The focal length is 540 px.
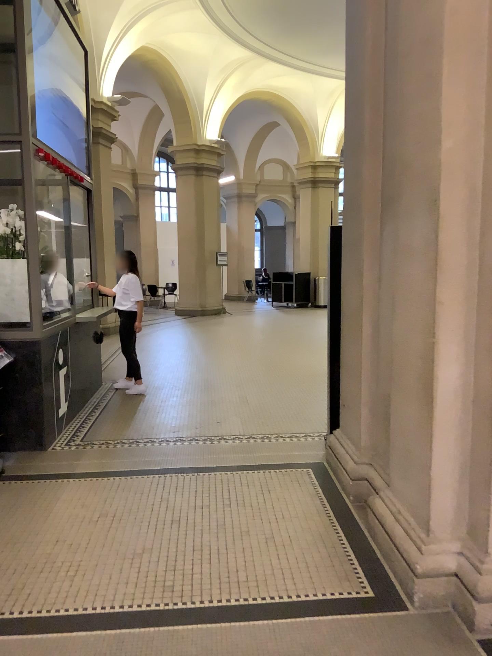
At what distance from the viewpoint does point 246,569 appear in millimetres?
2701

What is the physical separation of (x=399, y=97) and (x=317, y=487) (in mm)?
2480

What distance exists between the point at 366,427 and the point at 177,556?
1474mm

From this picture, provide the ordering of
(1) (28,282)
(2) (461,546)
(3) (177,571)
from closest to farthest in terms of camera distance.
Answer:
1. (2) (461,546)
2. (3) (177,571)
3. (1) (28,282)

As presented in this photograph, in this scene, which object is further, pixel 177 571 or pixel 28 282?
pixel 28 282

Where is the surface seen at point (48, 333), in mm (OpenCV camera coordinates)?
(-1646, 59, 4523)

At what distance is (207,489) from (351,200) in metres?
2.17

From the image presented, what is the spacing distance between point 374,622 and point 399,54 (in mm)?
2825

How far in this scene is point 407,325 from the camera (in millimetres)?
2613

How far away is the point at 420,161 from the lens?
7.97 ft

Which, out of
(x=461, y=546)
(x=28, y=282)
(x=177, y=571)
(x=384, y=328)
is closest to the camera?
(x=461, y=546)

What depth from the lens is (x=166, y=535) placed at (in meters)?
3.04

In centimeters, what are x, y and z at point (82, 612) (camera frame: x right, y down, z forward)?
(-72, 125, 238)

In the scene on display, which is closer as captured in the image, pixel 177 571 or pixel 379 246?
pixel 177 571

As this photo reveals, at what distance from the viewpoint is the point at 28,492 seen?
3631 mm

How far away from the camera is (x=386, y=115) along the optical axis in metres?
3.19

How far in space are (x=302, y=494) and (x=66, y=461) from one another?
6.00 feet

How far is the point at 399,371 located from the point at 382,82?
174 cm

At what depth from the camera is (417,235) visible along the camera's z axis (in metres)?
2.47

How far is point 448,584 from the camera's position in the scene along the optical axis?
238 cm

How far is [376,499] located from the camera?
2.94m

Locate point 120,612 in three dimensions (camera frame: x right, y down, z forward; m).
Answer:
(-0.55, 1.25, 2.38)
